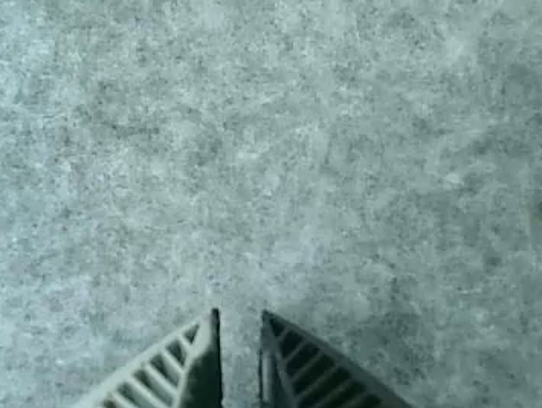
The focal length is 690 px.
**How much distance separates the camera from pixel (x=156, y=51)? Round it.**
15 cm

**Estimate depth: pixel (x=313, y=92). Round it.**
15 cm

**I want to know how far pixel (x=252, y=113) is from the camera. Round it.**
15 cm

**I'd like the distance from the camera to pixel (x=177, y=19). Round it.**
16 cm

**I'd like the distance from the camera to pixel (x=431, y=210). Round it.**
15 cm

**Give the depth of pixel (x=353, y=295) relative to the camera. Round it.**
14 cm

